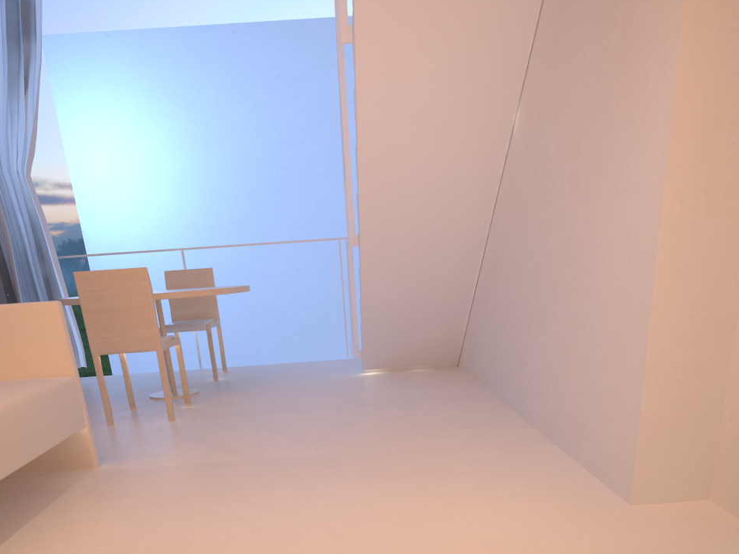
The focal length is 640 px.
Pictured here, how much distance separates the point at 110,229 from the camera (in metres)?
8.87

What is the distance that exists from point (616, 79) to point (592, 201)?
168 mm

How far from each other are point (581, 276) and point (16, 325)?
1098 millimetres

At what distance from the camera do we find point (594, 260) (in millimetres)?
1175

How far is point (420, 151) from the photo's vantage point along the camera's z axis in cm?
176

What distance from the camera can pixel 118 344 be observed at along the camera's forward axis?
5.90 feet

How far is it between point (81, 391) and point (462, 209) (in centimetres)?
109

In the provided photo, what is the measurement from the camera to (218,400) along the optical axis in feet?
6.88

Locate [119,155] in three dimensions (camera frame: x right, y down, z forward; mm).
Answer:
(-3033, -1347, 8877)

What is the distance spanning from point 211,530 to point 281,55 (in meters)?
8.50

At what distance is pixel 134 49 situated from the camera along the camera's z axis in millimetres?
8879

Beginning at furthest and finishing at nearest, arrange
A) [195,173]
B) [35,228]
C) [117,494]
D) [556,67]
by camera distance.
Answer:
[195,173]
[35,228]
[556,67]
[117,494]

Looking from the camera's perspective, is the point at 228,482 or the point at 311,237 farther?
the point at 311,237

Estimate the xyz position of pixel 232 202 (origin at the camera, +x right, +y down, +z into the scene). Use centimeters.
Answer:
(-172, -84, 894)

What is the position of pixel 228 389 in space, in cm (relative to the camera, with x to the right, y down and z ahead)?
(-50, 38, 230)

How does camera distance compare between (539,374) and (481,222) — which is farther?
(481,222)

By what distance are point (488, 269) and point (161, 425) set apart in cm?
104

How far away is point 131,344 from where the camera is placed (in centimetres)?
180

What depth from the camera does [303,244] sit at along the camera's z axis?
29.5 ft

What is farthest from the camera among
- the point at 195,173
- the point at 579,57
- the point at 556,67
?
the point at 195,173

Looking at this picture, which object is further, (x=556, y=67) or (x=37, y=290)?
(x=37, y=290)

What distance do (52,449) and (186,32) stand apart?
8.23 m

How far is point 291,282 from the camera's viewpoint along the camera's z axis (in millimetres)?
8981
